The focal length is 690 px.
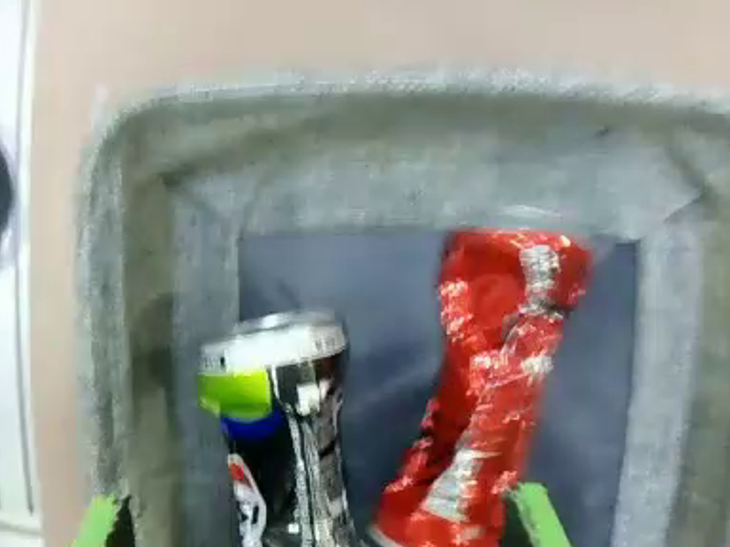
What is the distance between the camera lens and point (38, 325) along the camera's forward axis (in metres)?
0.288

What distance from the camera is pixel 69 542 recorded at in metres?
0.290

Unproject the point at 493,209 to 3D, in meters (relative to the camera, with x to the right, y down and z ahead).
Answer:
(0.050, -0.025, 0.261)

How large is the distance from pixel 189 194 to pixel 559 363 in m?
0.161

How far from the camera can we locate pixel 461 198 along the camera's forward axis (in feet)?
0.857

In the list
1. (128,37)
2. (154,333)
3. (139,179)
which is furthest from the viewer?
(128,37)

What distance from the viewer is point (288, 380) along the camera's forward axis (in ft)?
0.724

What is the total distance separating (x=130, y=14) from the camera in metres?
0.276

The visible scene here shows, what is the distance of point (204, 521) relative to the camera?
275 millimetres

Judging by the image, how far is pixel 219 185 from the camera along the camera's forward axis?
26.2 cm

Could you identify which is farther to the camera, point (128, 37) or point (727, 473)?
point (128, 37)

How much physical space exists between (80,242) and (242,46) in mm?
120

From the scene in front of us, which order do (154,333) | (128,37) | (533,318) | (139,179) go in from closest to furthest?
(533,318) → (139,179) → (154,333) → (128,37)

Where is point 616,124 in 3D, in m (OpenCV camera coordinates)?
(0.089, -0.053, 0.228)

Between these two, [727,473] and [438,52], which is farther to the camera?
[438,52]

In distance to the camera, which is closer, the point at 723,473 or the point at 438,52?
the point at 723,473

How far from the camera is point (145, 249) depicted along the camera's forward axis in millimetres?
233

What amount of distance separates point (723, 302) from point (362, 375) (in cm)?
14.3

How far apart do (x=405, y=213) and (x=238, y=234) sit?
0.219ft

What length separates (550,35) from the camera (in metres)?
0.264

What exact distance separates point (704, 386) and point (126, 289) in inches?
8.48

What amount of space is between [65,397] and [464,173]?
0.200 meters

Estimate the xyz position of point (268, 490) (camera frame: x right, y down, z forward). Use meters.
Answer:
(-0.033, 0.075, 0.228)
